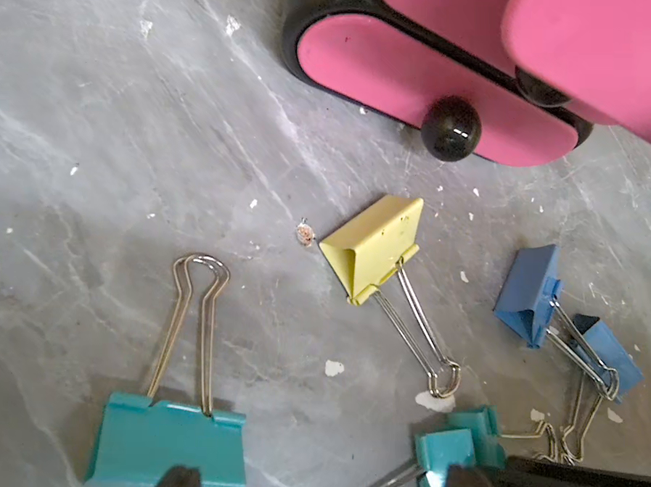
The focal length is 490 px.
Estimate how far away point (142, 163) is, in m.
0.201
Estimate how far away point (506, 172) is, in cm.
33.2
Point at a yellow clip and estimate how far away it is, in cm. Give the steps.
Location: (371, 246)
Edges: (337, 275), (420, 216)
Size in pixels = √((420 - 337)² + (275 - 216)²) = 102 px
True size ≈ 5.2 cm
Distance from the camera = focal length × true size / size in pixels = 490 × 5.2 / 102 = 25.0 cm
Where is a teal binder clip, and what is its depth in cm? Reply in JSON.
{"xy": [154, 436], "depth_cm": 16.5}
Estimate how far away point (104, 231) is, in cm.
18.6
